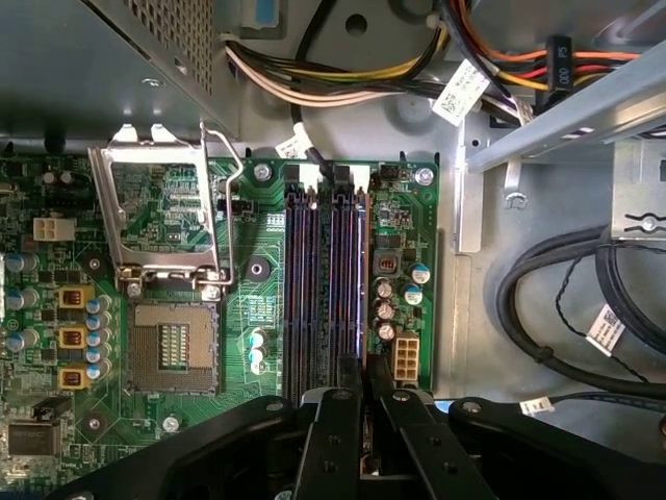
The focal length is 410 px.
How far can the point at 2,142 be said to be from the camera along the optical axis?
189 mm

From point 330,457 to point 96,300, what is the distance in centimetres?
14.2

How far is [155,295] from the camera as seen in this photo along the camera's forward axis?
0.184 m

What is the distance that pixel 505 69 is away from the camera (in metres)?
0.154

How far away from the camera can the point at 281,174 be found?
182mm

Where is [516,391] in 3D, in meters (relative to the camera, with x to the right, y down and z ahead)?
(0.089, 0.066, 0.198)

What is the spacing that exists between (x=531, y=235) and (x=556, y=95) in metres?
0.067

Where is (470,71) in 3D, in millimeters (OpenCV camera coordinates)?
(50, -67, 150)

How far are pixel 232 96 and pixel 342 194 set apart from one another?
65mm

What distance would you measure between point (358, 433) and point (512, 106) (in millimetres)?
145

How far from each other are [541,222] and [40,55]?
19.9 centimetres

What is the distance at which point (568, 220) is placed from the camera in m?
0.195

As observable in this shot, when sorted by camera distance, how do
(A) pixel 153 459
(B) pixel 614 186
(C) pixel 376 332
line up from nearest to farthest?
(A) pixel 153 459
(B) pixel 614 186
(C) pixel 376 332

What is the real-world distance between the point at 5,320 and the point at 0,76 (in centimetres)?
12.3

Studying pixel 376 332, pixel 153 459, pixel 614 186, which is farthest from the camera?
pixel 376 332

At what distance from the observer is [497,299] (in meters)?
0.194

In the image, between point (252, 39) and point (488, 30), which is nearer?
point (488, 30)

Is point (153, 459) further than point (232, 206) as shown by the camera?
No

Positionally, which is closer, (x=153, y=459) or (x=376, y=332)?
(x=153, y=459)

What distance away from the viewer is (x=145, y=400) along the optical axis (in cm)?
18.8

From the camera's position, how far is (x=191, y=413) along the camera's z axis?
188 millimetres

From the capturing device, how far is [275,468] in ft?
0.345

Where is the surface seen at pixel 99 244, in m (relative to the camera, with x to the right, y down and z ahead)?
(-0.106, -0.005, 0.185)
